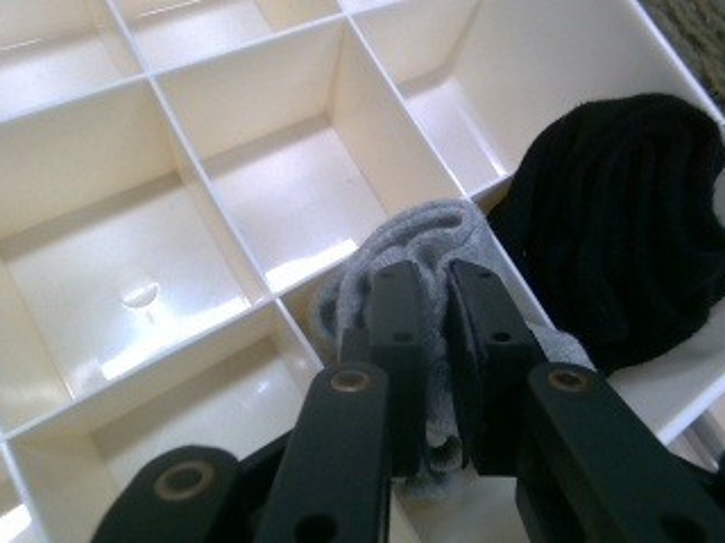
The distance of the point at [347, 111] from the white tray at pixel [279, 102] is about 2 centimetres.
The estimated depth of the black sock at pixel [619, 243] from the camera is 12 centimetres.
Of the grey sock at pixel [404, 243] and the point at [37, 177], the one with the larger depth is the point at [37, 177].
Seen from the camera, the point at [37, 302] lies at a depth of 15 centimetres.
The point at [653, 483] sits 5 centimetres from the camera.
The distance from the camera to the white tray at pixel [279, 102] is 16 centimetres.
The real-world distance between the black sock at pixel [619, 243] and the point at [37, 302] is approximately 16 centimetres.
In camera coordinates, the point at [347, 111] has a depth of 17 centimetres.
